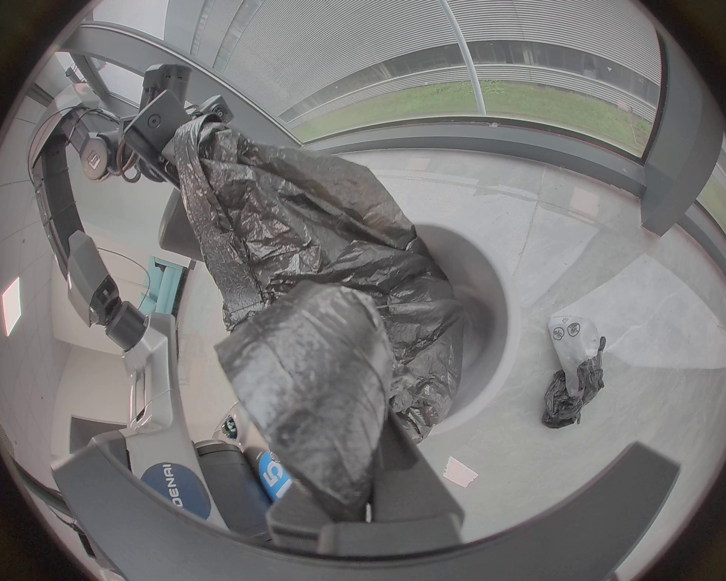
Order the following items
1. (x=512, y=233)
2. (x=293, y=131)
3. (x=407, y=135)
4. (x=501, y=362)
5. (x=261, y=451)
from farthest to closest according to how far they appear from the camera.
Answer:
(x=293, y=131), (x=407, y=135), (x=512, y=233), (x=261, y=451), (x=501, y=362)

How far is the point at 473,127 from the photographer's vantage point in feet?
1.30

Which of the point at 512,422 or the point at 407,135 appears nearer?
the point at 512,422

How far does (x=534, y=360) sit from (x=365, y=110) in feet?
2.95

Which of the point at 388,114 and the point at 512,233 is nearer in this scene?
the point at 512,233

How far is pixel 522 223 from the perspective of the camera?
0.34 m

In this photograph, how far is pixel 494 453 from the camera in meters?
0.27

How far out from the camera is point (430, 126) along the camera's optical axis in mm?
476

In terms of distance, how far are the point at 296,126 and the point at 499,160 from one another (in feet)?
3.13

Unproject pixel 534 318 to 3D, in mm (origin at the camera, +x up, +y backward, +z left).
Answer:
(-52, -296, -324)

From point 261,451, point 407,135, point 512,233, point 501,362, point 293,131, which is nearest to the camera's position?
point 501,362

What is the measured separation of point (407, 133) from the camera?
1.709 ft

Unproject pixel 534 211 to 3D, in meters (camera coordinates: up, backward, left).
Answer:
(0.175, -0.325, -0.377)

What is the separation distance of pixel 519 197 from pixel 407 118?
46.4 cm

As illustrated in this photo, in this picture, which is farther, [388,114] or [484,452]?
[388,114]

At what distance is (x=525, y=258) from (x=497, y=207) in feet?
0.45

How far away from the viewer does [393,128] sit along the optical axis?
1.861ft

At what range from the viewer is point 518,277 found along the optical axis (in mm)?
328

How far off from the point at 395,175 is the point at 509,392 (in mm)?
640

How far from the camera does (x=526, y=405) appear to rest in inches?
10.44

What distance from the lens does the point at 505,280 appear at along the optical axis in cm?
14.6

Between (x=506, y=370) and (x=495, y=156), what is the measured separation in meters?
0.55

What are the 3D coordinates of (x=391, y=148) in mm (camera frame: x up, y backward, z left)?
(509, -602, -102)
